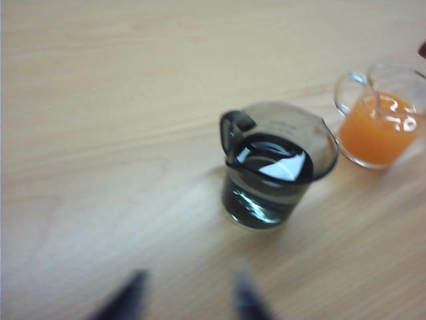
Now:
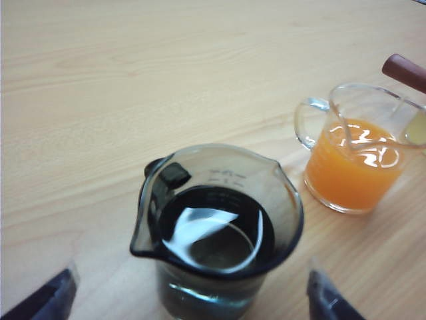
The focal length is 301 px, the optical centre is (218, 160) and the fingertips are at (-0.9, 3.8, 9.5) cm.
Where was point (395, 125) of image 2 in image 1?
[419, 100]
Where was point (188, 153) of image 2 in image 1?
[257, 107]
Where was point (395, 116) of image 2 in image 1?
[420, 93]
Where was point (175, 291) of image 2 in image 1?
[236, 197]
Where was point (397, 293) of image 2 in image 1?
[397, 225]
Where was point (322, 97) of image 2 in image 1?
[361, 72]
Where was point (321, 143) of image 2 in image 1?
[355, 110]
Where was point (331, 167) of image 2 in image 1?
[360, 129]
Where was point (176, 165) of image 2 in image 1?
[247, 115]
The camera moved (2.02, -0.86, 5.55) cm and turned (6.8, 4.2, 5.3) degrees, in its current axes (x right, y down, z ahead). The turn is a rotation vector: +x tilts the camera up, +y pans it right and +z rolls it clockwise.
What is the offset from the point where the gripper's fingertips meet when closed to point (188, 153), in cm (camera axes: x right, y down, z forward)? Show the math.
Match in image 1: (257, 107)
Lens distortion: small
With the camera's turn undone = (257, 107) rotated by (-6.8, -4.2, -5.3) degrees = (231, 141)
Disparity in x = 231 - 188 = 43 px
Pixels from centre = 231 - 218 = 13 px
Depth = (focal length * move right - pixels from centre * move ahead) / disparity = (301 * 2.02 - 13 * 5.55) / 43 = (608.02 - 72.15) / 43 = 535.87 / 43 = 12.5 cm
Right of the camera = (x - centre x) * depth / focal length = (188 - 218) * 12.5 / 301 = -1.2 cm
Down from the camera = (y - centre y) * depth / focal length = (153 - 160) * 12.5 / 301 = -0.3 cm
Offset = (right, down, depth) - fingertips = (-1.2, -0.3, 12.5) - (-0.9, 3.8, 9.5) = (-0.3, -4.1, 3.0) cm
Between the fingers? no
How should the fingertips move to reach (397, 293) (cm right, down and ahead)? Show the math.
Match in image 1: (397, 225)
Lens distortion: small
With the camera's turn undone = (397, 225) rotated by (-6.8, -4.2, -5.3) degrees = (380, 244)
Disparity in y = 244 - 293 = -49 px
Pixels from centre = 244 - 160 = 84 px
Depth = (focal length * move down - pixels from centre * move ahead) / disparity = (301 * (-0.86) - 84 * 5.55) / (-49) = (-258.86 - 466.2) / (-49) = -725.06 / (-49) = 14.8 cm
Right of the camera = (x - centre x) * depth / focal length = (397 - 218) * 14.8 / 301 = 8.8 cm
Down from the camera = (y - centre y) * depth / focal length = (293 - 160) * 14.8 / 301 = 6.5 cm
Offset = (right, down, depth) - fingertips = (8.8, 6.5, 14.8) - (-0.9, 3.8, 9.5) = (9.7, 2.7, 5.3) cm
Between the fingers? no
